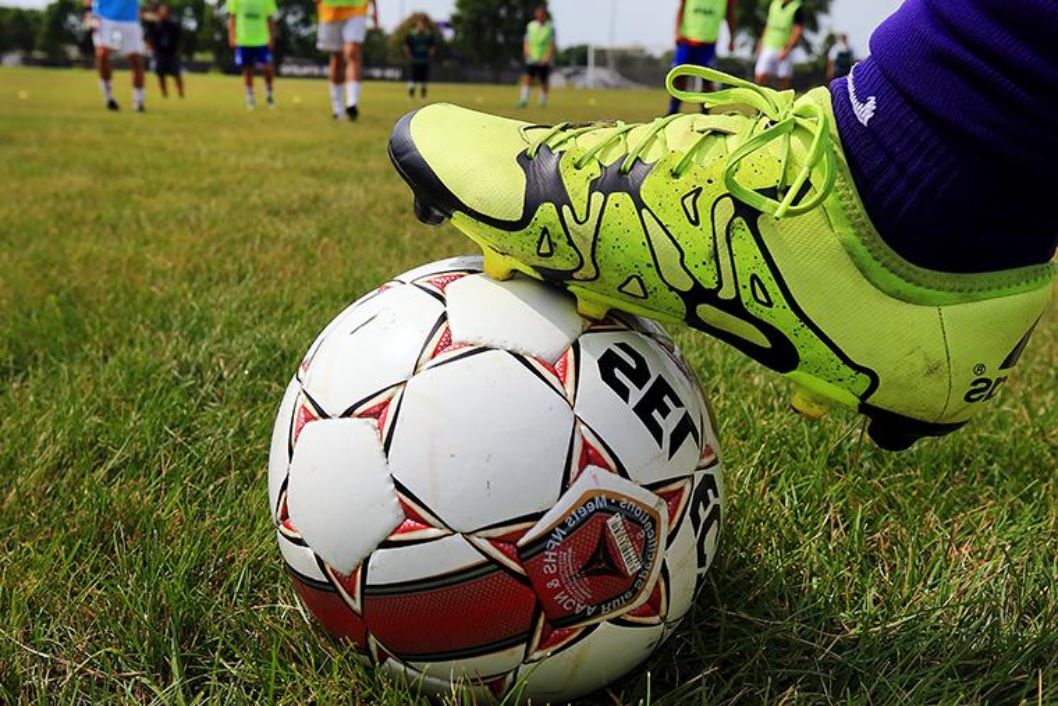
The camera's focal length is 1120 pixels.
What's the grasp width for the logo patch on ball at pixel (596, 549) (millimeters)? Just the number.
62

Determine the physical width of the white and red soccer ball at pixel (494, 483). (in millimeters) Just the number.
220

